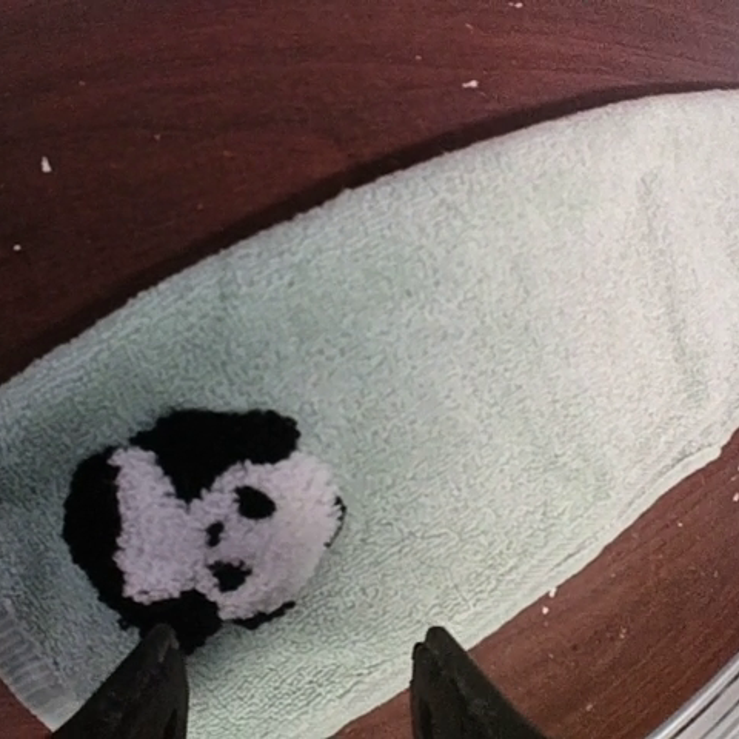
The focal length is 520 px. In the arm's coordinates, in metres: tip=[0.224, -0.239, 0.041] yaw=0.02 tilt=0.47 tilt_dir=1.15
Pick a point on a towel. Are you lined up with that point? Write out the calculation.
Towel: pixel (511, 334)
Going straight down, the gripper lands at: (274, 598)
Gap right in the image ≈ 0.065 m
Gap up in the image ≈ 0.067 m
Image right, in the arm's axes = (cos(yaw), sin(yaw)) = (cos(0.02), sin(0.02)) = (1.000, 0.020)
Image up, in the arm's axes = (-sin(yaw), cos(yaw)) = (-0.020, 1.000)
Move = gap right * image right + gap up * image up = 0.065 * (1.000, 0.020) + 0.067 * (-0.020, 1.000) = (0.064, 0.068) m
Goal = tip + move = (0.224, -0.239) + (0.064, 0.068) = (0.288, -0.171) m
Distance to move = sqrt(0.064^2 + 0.068^2) = 0.093 m
Lined up (within 0.02 m)? 0.093 >= 0.02, so no
